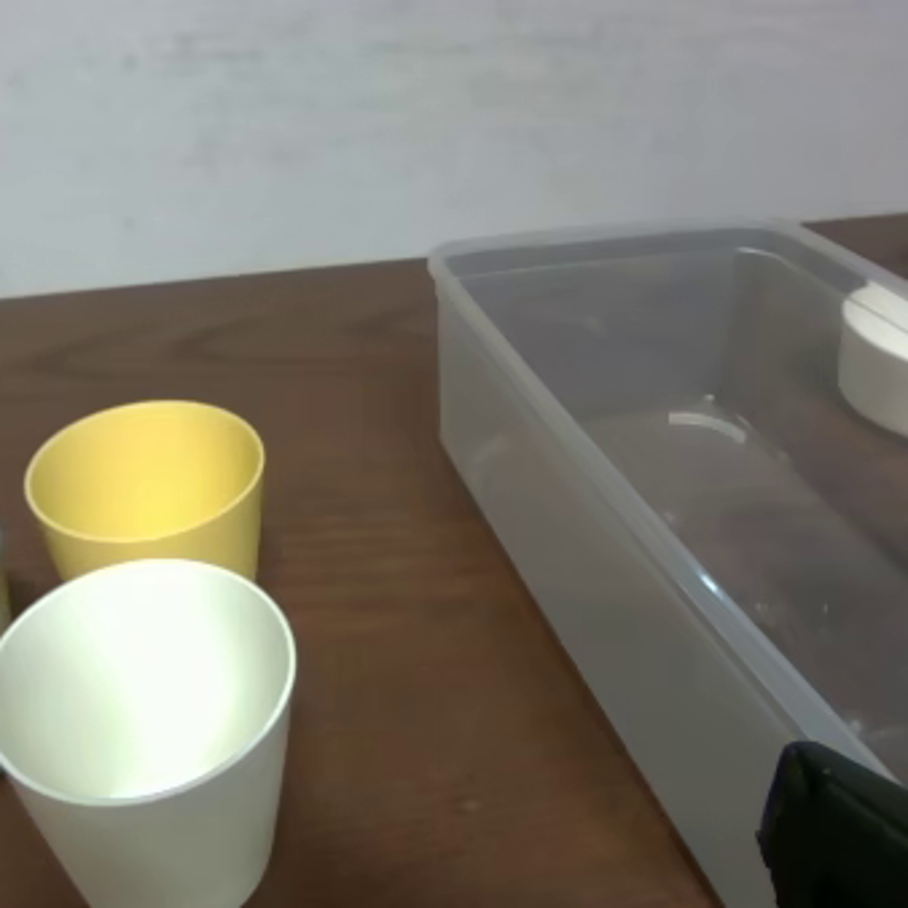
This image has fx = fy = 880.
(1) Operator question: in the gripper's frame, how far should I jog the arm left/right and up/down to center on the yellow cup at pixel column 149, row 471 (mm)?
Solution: 66 millimetres left and 62 millimetres down.
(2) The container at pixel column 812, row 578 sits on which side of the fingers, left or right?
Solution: Right.
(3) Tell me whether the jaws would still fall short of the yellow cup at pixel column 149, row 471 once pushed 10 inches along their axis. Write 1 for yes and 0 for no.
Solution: 0
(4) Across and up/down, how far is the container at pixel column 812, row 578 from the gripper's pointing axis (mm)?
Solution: 197 millimetres right and 118 millimetres down.
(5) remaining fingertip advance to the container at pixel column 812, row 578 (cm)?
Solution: 23 centimetres.
